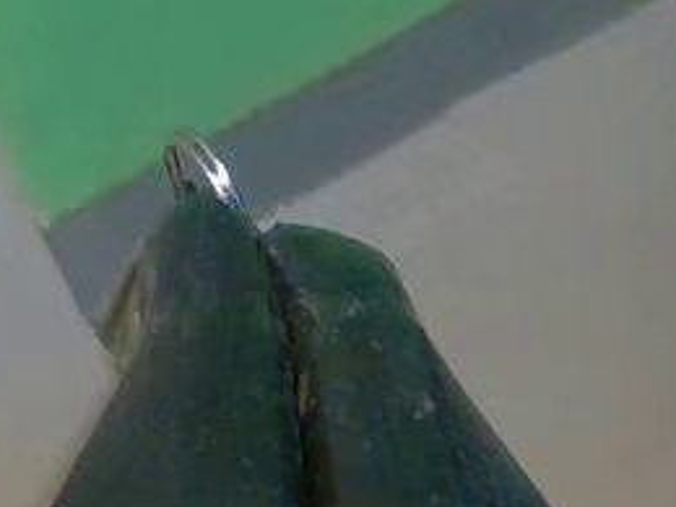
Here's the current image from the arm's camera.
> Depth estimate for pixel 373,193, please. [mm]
436
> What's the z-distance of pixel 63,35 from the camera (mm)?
301
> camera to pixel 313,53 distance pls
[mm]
365
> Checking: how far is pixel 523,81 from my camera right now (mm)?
457
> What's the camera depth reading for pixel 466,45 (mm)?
424
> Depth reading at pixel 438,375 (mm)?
73
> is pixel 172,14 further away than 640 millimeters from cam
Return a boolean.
False
